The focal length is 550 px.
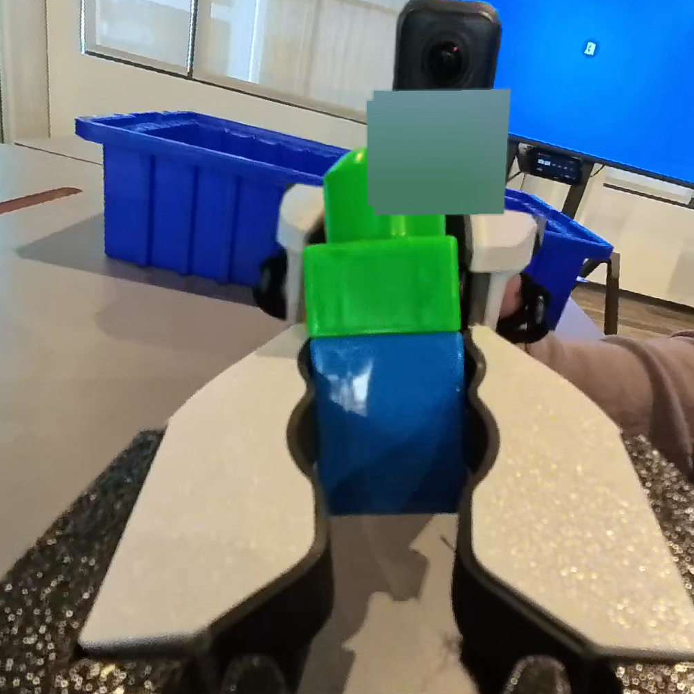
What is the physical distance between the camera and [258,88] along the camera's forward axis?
13.135ft

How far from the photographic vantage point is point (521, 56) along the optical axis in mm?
2547

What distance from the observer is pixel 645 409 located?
0.308 m

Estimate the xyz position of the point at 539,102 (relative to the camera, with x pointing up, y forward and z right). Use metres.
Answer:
(1.167, 2.614, 0.934)

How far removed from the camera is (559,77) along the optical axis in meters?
2.566

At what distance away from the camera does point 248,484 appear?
8.4 cm

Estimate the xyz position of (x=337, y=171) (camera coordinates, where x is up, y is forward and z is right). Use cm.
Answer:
(3.5, 11.3, -0.1)

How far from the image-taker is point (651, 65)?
251.4 cm

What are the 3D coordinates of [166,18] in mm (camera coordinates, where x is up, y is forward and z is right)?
(2190, 3906, -1166)

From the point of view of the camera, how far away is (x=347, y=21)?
3804 mm

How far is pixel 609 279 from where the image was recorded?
9.324ft

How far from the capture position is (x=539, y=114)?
2633 millimetres

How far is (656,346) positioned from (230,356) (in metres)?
0.267
